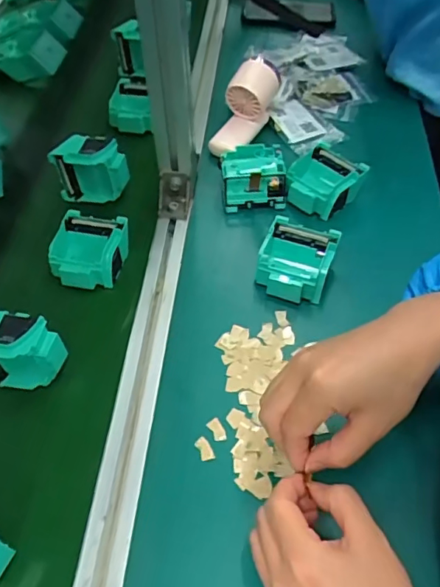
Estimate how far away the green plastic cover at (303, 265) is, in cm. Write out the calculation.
Edge pixels: (304, 226), (281, 299)
Actual size ≈ 8.0 cm
Size in the image = √((304 - 281)² + (299 - 226)²) = 77 px
Focal length ≈ 510 px
Depth = focal length · actual size / size in the image = 510 · 8.0 / 77 = 53.0 cm
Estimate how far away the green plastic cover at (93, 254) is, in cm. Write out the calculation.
Edge pixels: (48, 249), (128, 249)
Actual size ≈ 8.7 cm
Size in the image = 128 - 48 = 80 px
Depth = focal length · actual size / size in the image = 510 · 8.7 / 80 = 55.5 cm
